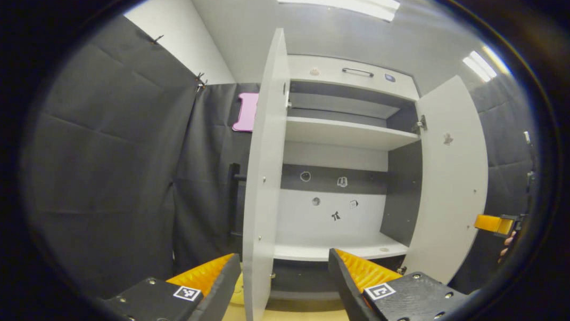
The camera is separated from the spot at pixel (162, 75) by 591 millimeters.
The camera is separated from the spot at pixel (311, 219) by 570 millimeters.
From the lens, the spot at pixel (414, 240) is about 327 millimeters away.
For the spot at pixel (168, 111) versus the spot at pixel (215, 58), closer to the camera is the spot at pixel (168, 111).
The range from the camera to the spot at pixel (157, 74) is 563 millimeters.
